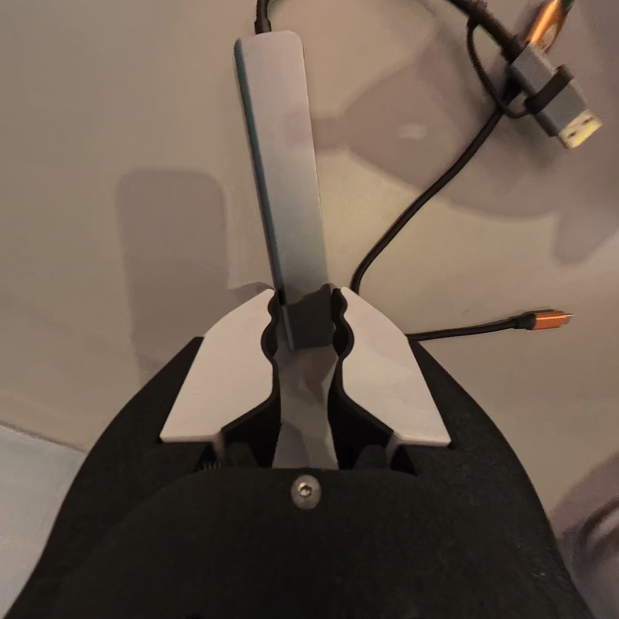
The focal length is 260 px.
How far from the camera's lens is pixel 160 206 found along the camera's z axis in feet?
0.410

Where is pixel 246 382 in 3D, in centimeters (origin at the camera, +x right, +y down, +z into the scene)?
(-1.8, 2.1, 7.6)

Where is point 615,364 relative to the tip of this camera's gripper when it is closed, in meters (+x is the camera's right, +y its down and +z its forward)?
(0.235, 0.050, 0.054)

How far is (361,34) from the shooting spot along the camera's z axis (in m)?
0.113

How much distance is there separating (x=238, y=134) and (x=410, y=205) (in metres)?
0.093

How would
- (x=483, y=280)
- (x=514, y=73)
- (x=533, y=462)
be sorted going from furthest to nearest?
(x=533, y=462), (x=483, y=280), (x=514, y=73)

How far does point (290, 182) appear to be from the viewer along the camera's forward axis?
0.126m

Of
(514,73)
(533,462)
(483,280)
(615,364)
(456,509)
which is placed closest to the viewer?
(456,509)

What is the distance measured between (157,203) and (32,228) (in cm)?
5.8

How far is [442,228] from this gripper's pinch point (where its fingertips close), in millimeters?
85

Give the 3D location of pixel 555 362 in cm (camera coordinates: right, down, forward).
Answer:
(18.0, 3.9, 19.0)

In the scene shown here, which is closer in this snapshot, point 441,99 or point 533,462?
point 441,99

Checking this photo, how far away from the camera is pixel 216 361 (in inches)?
3.27

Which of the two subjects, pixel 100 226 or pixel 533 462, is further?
pixel 533 462

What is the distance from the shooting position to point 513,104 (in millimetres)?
129

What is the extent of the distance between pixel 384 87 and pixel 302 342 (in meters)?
0.132

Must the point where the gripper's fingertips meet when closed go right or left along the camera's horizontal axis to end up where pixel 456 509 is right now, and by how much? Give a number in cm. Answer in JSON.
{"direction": "right", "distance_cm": 2.8}

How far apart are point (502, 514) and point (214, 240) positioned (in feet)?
0.462

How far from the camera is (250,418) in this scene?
2.61 inches

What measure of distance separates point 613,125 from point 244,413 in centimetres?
23.0

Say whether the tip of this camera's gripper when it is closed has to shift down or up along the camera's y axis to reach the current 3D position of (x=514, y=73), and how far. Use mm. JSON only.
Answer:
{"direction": "up", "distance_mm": 96}

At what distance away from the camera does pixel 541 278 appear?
0.165 metres

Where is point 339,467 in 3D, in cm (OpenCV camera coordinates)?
(2.3, 12.0, 19.7)

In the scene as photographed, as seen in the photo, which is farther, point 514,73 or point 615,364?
point 615,364

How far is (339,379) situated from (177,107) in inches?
5.23

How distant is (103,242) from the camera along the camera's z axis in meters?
0.127

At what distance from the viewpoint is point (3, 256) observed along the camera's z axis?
12.3 centimetres
